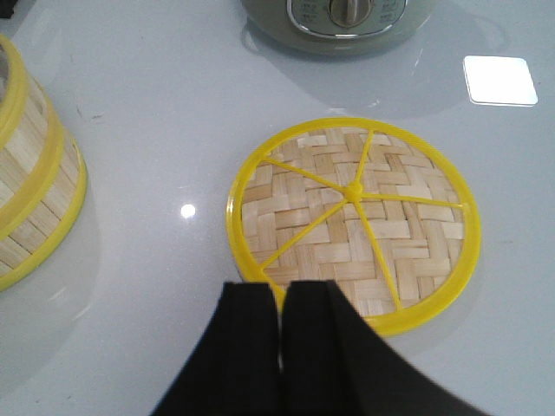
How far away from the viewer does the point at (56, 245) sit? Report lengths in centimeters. 38.4 cm
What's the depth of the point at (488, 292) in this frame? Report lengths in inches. 14.3 in
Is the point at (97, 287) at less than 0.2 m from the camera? no
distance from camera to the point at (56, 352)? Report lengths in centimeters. 33.9 cm
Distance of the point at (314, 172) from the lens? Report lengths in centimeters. 39.0 cm
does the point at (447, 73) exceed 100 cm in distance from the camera no
